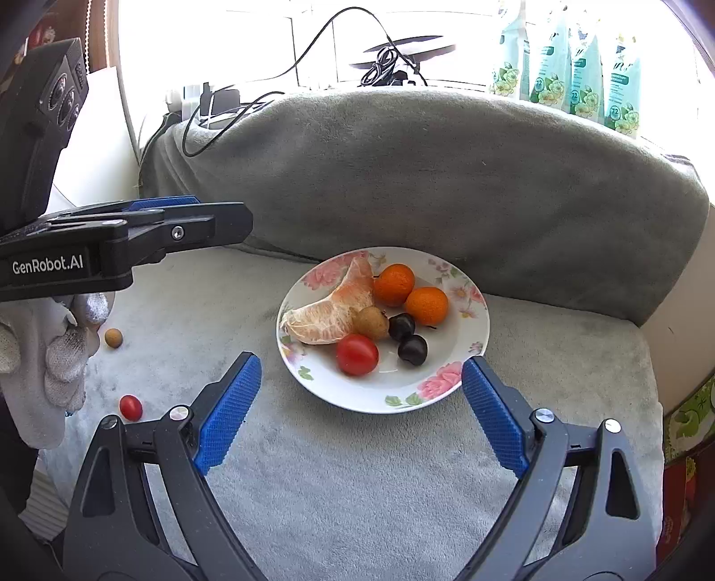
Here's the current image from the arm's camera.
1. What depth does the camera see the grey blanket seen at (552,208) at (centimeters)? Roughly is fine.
Approximately 19 cm
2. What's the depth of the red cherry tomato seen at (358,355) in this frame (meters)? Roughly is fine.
Approximately 0.20 m
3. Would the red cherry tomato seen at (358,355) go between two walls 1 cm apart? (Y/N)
N
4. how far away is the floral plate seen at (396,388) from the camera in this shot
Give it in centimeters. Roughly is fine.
Approximately 19 cm
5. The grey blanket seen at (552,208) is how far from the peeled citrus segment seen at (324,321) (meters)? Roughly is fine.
Approximately 0.22 m
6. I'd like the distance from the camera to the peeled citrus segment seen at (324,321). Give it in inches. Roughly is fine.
Approximately 8 in
